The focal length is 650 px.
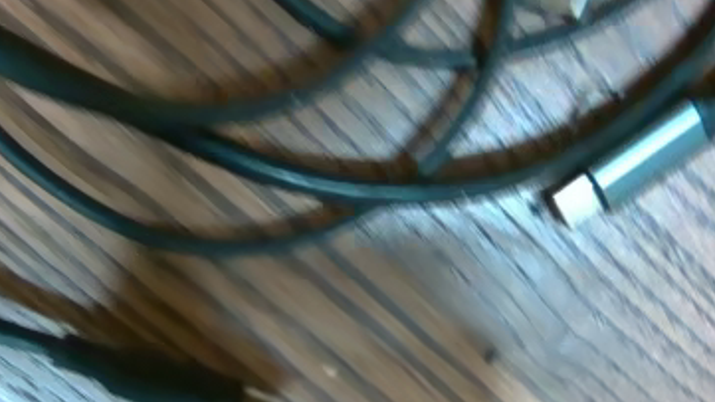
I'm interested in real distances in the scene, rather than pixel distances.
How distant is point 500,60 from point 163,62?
0.06 m

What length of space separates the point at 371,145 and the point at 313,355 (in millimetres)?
41

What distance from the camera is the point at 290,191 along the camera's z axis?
0.12 metres

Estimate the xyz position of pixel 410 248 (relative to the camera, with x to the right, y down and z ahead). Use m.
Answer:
(0.010, 0.009, 0.121)

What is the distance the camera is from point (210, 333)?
0.12m

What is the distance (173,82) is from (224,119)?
0.45 inches

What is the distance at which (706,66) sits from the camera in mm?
122

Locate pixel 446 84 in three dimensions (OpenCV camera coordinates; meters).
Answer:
(0.016, -0.021, 0.117)

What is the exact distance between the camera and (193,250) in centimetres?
11.5

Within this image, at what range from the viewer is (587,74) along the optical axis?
0.393ft

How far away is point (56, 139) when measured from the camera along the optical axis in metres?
0.11

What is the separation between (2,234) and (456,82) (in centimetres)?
8.6

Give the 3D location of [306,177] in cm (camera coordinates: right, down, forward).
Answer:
(-0.9, -0.4, 11.3)

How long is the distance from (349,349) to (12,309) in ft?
0.21

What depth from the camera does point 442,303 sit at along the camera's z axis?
123 mm

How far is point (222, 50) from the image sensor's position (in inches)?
4.46

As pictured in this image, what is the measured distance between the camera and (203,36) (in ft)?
0.37

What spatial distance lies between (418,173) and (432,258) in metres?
0.02
